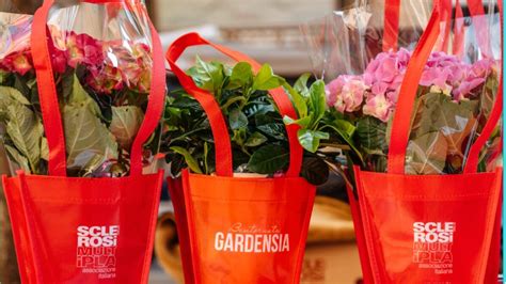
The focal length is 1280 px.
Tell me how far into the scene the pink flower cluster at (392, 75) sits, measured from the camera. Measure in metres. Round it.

1.8

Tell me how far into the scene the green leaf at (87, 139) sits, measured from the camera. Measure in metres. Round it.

1.8

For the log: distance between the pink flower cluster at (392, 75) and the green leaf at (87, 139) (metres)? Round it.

0.4

